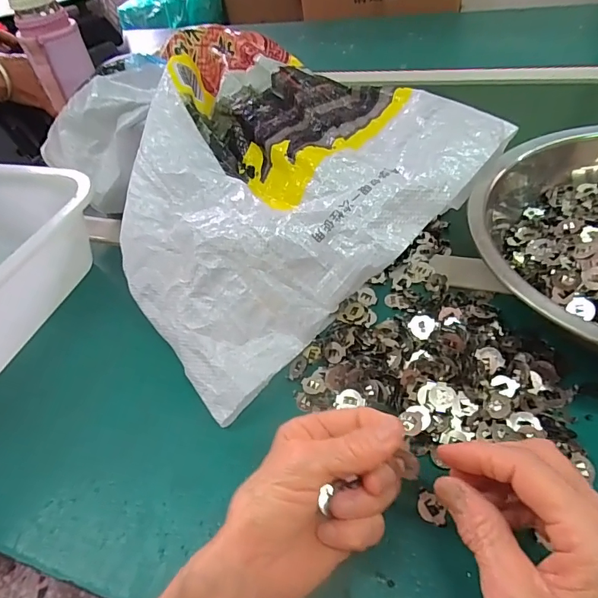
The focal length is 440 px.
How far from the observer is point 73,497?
1.029 ft

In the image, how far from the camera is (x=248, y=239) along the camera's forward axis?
0.324 metres

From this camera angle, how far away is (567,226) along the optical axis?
13.64 inches

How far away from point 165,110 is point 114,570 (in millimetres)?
359

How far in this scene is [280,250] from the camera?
0.318 metres

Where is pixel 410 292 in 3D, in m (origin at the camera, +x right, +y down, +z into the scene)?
(0.101, -0.006, 0.395)

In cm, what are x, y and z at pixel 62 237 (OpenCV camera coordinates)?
(-22.1, -5.8, 40.9)

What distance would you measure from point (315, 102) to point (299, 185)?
9.8 cm

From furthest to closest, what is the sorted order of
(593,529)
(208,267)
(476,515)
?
(208,267), (476,515), (593,529)

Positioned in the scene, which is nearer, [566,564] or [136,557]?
[566,564]

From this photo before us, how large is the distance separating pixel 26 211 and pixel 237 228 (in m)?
0.325

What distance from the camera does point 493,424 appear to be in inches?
11.54

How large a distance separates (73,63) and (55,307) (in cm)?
30.2

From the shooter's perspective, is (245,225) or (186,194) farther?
(186,194)

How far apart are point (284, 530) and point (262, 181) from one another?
274mm

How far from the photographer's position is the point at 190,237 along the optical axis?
0.343 m

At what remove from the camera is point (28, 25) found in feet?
1.607

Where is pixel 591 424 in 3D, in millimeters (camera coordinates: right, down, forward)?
(196, 84, 293)

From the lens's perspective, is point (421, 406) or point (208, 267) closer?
point (421, 406)

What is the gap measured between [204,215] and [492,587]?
0.978 feet

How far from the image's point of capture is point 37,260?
380mm

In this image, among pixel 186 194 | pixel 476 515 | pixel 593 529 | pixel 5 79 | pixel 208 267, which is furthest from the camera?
pixel 5 79

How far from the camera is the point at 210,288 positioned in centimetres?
33.8
